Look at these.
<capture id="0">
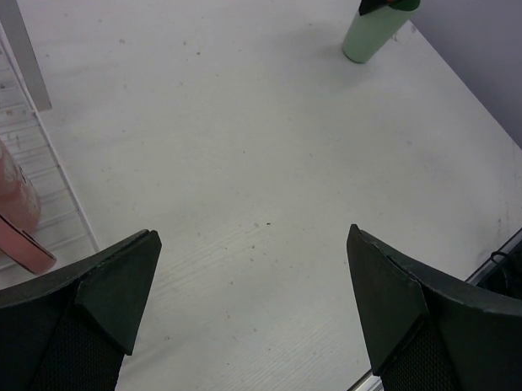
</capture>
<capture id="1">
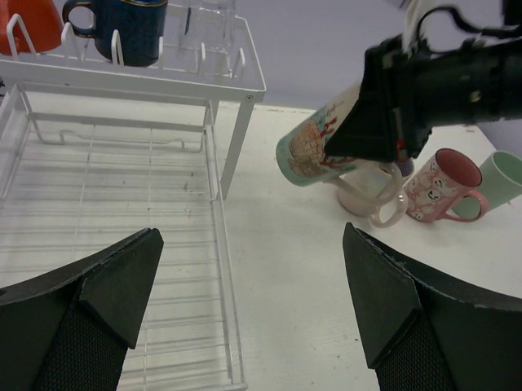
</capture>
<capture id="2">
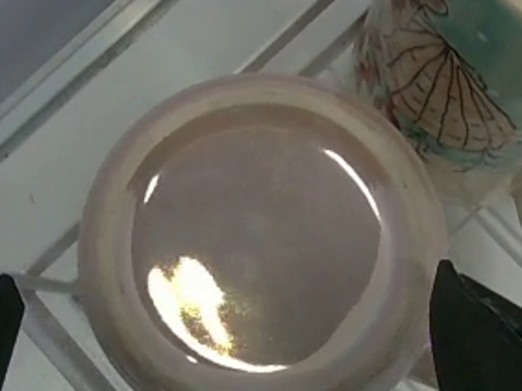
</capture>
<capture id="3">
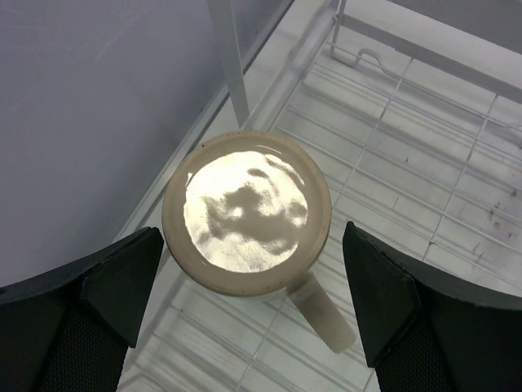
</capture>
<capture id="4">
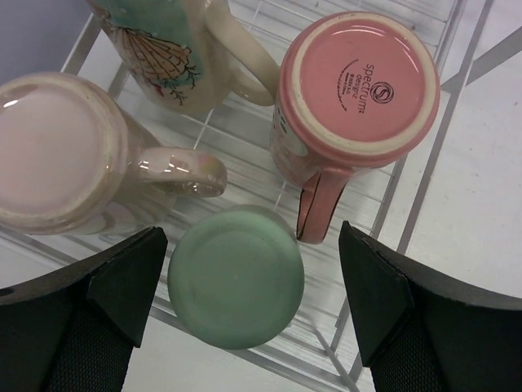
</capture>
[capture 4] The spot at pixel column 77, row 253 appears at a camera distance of 301 millimeters.
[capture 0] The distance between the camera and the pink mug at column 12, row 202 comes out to 248 millimeters.
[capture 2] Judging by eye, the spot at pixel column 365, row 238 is 160 millimeters from the camera.
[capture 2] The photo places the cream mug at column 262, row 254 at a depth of 161 millimeters.
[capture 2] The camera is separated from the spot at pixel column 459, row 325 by 129 millimeters.
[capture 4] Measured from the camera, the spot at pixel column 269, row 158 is 319 millimeters away.
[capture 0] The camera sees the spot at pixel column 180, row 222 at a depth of 385 millimeters.
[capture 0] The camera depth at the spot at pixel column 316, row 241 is 426 millimeters.
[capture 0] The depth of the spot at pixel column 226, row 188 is 420 millimeters.
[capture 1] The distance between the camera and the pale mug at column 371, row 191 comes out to 514 millimeters.
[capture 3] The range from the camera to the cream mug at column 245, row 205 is 138 millimeters.
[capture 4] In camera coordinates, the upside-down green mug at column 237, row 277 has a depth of 141 millimeters.
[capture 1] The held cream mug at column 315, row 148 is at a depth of 354 millimeters.
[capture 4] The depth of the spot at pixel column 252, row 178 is 317 millimeters.
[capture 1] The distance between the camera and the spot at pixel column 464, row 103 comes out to 228 millimeters.
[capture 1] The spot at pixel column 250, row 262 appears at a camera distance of 466 millimeters.
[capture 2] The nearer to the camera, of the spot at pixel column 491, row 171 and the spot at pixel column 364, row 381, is the spot at pixel column 364, row 381.
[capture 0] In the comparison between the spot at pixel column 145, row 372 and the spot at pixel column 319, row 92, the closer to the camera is the spot at pixel column 145, row 372.
